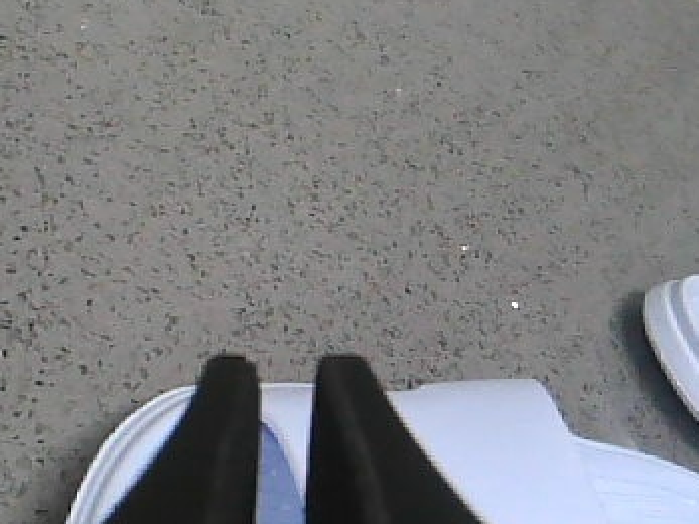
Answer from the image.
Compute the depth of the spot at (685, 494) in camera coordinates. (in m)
Depth: 0.313 m.
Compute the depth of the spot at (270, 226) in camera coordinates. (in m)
Depth: 0.331 m.
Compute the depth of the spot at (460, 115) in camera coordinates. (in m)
Depth: 0.441 m.
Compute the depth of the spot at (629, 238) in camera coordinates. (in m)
Depth: 0.459 m.
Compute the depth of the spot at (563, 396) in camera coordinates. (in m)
Depth: 0.367 m.
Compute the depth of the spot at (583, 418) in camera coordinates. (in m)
Depth: 0.367 m.
